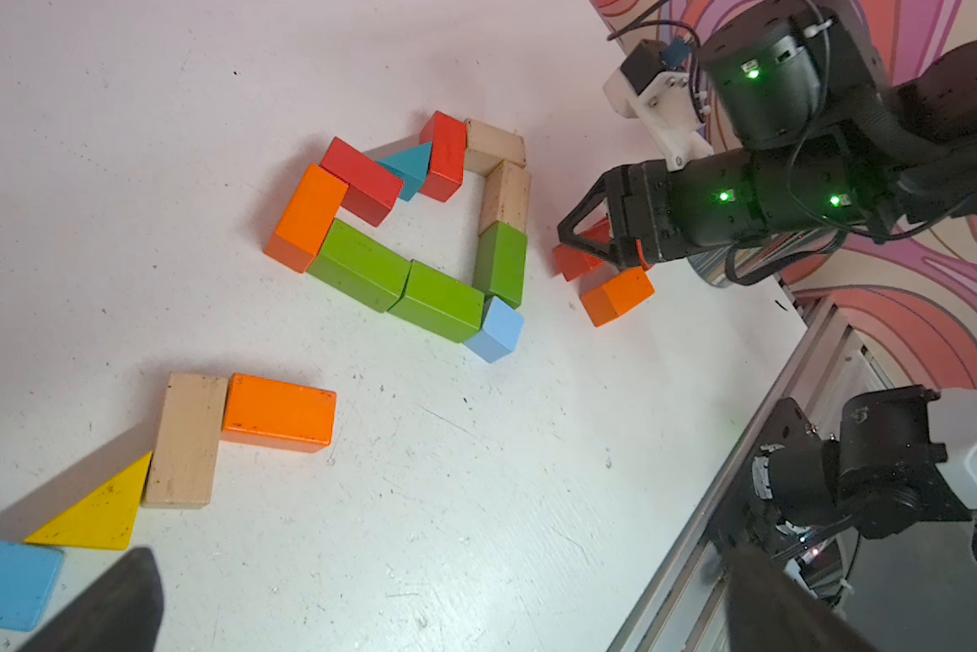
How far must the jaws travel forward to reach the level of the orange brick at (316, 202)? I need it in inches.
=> The orange brick at (316, 202) is 11.3 in ahead.
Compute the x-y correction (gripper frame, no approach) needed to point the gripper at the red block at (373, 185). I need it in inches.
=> The in-plane displacement from the gripper axis to the red block at (373, 185) amounts to 1.7 in to the left and 2.0 in down.
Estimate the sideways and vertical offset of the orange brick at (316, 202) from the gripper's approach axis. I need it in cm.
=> Move the gripper 7.8 cm to the left and 5.0 cm down.
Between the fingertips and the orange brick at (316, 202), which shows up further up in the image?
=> The orange brick at (316, 202) is further up in the image.
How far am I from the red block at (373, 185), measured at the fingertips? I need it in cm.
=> It measures 32.5 cm.
